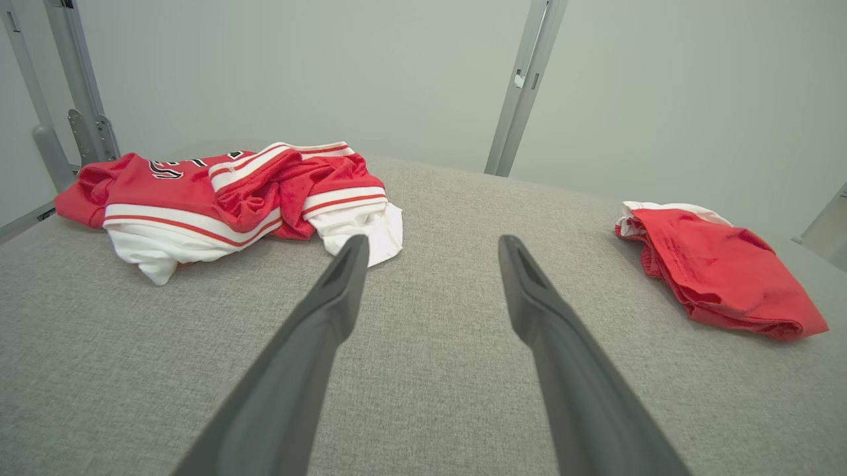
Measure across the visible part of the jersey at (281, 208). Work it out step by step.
Real size ~ 26.1 cm
Endpoints: (82, 223), (390, 201)
Size in the image = sqrt((390 - 82)**2 + (223 - 201)**2) = 309 px
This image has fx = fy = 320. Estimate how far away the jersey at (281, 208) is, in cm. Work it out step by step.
Depth = focal length * real size / size in the image = 320 * 26.1 / 309 = 27.0 cm
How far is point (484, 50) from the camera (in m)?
0.700
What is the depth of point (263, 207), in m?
0.250
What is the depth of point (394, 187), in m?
0.400
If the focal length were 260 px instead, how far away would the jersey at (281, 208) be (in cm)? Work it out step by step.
Depth = focal length * real size / size in the image = 260 * 26.1 / 309 = 22.0 cm
